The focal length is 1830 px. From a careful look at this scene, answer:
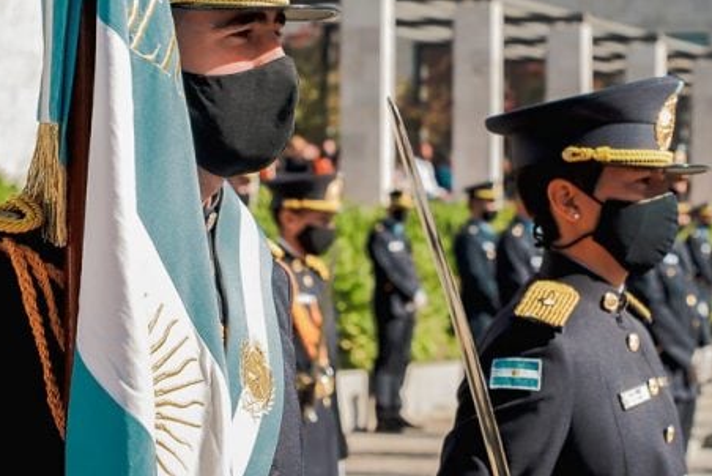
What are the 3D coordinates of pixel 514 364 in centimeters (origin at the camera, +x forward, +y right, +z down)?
(380, 33, 26)

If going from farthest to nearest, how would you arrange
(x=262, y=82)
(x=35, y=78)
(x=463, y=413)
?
(x=35, y=78)
(x=463, y=413)
(x=262, y=82)

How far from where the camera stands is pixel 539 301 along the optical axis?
3972 mm

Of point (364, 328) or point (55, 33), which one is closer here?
point (55, 33)

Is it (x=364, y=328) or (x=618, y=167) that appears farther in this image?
(x=364, y=328)

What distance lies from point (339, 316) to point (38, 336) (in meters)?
13.5

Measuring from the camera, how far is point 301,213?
10.0 m

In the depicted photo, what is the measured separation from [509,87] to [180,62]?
31269 mm

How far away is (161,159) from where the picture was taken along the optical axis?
234 cm

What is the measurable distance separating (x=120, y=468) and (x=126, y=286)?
22 cm

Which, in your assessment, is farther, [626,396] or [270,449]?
[626,396]

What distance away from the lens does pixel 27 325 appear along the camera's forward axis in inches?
96.8

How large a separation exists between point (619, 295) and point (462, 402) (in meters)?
0.63

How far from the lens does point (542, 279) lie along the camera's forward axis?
4.18 metres

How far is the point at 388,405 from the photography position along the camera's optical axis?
15.4 meters

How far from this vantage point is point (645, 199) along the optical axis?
430 cm

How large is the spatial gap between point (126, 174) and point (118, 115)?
0.24 feet

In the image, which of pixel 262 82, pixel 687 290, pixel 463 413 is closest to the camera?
pixel 262 82

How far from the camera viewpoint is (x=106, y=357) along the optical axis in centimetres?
227

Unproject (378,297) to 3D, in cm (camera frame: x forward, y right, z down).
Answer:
(1571, 20, 51)

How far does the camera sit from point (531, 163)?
4342mm

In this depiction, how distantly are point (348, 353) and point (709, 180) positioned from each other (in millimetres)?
16066

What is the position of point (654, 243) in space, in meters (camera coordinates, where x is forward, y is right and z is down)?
(4.28, 0.70, 0.01)
